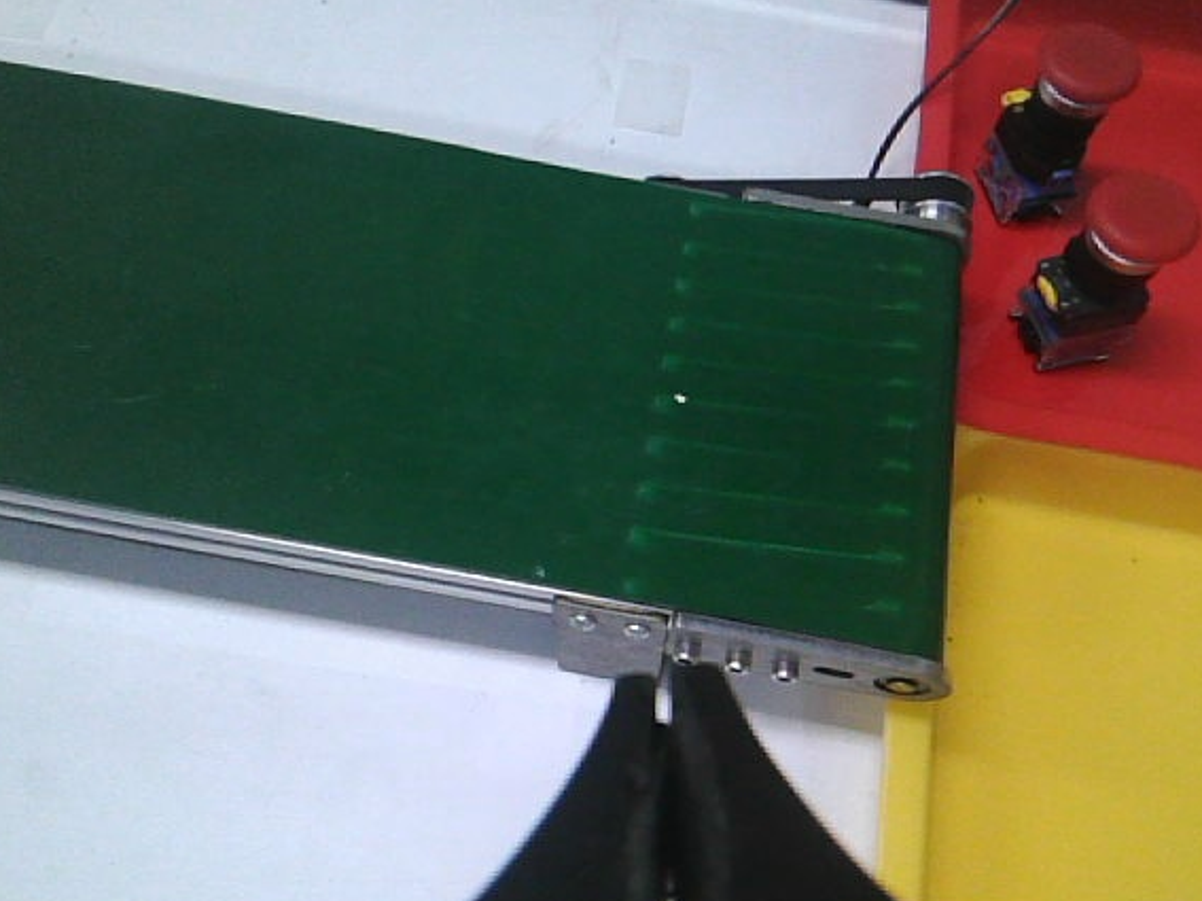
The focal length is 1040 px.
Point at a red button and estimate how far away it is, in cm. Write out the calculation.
Position in the image: (1088, 62)
Edge pixels: (1039, 64), (1139, 64)
Span in pixels = 1139 - 1039 = 100 px
Real span ≈ 3.6 cm
Distance = focal length · real span / span in pixels = 1040 · 3.6 / 100 = 37.4 cm
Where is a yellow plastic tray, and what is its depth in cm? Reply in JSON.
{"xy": [1118, 810], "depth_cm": 34.2}
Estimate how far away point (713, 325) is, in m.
0.33
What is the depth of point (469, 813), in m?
0.33
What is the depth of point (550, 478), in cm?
30.5
